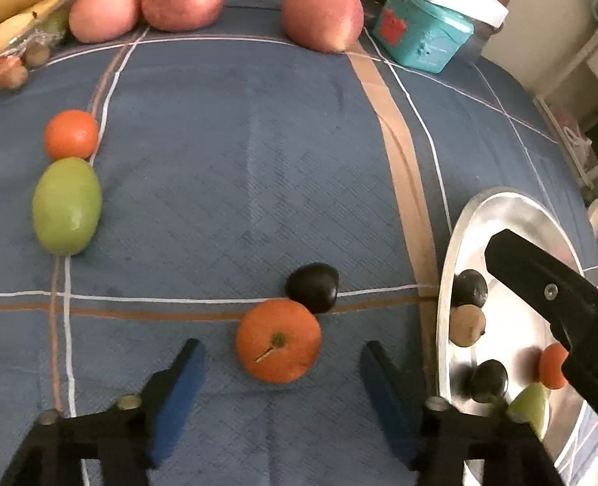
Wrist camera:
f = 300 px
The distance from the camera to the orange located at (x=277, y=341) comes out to 11 cm.
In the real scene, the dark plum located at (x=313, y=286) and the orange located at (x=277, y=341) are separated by 3 cm, point to point.
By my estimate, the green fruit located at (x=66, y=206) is 11 cm from the camera.
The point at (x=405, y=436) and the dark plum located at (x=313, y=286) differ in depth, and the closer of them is the point at (x=405, y=436).
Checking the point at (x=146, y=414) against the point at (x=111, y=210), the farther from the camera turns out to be the point at (x=111, y=210).
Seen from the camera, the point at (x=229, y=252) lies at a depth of 15 cm.
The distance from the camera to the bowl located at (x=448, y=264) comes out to 14 cm.
